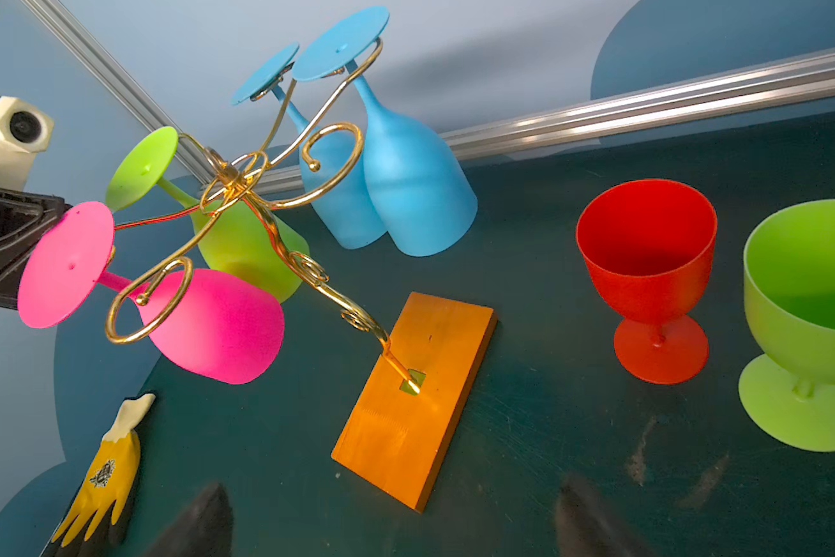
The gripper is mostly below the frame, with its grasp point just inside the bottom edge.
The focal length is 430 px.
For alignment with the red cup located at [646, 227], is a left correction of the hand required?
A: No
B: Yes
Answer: A
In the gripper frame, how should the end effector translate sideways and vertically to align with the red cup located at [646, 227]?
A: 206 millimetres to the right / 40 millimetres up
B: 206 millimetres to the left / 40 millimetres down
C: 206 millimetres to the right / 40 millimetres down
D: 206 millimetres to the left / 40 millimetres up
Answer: C
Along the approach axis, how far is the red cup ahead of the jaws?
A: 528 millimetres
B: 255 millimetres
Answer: B
